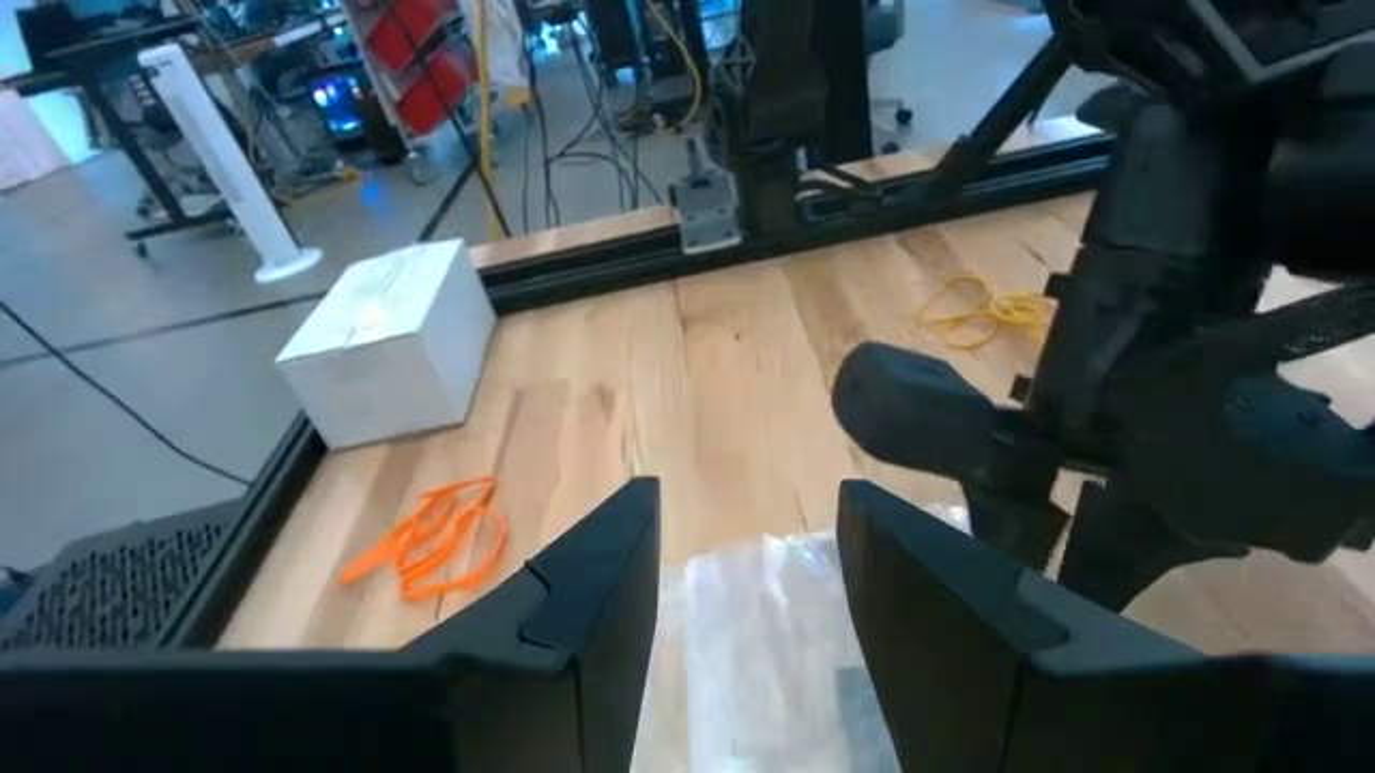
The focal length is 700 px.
How wide is the white box at column 379, row 361, so I know how far to open the claw?
[1] 16.9 cm
[2] 29.1 cm
[3] 9.8 cm
[4] 50.2 cm
[1]

Report the depth value at the white box at column 379, row 361.
[1] 96.8 cm
[2] 45.9 cm
[3] 204.2 cm
[2]

